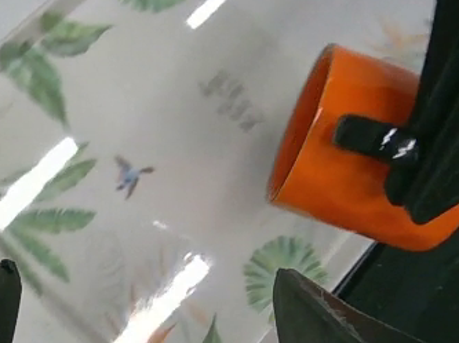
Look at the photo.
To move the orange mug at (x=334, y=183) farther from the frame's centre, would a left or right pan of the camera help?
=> Left
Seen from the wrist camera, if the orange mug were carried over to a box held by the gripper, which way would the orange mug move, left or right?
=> Left
